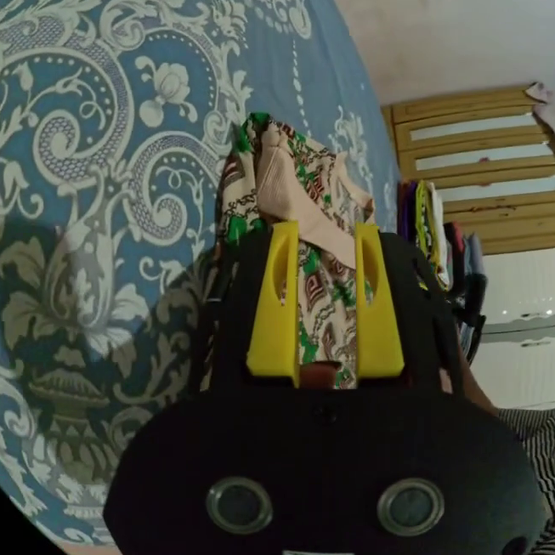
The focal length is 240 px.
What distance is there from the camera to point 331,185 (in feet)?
1.631

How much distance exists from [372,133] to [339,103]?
1.304ft

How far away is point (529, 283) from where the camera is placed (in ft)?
4.958

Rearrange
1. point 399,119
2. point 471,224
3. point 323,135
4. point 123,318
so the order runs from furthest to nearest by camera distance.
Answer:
point 399,119, point 471,224, point 323,135, point 123,318

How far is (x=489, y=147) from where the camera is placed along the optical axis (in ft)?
6.299

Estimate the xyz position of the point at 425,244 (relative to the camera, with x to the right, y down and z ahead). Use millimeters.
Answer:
(788, -156, 1105)

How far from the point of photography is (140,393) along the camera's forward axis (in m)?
0.190

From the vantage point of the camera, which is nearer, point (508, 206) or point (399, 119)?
point (508, 206)

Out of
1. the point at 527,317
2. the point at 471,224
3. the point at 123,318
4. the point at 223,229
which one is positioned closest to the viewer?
the point at 123,318

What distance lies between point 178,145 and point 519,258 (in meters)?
2.908

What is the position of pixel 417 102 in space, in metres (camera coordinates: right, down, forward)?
(2.110, -2.679, 2.572)

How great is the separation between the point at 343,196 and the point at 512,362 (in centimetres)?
251.7

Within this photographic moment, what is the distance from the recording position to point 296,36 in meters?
0.352

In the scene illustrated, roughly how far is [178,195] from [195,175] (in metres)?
0.032

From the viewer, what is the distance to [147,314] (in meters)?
0.202

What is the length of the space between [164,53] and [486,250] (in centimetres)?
293.0

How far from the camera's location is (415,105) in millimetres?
2600

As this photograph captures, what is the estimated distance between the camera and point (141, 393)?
19.1 centimetres

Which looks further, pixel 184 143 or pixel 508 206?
pixel 508 206

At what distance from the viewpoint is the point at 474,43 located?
4.119 feet

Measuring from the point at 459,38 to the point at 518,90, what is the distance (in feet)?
4.376

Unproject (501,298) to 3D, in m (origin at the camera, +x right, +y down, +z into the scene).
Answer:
(2.180, 0.332, 1.688)

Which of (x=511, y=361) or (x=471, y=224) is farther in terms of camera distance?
(x=471, y=224)
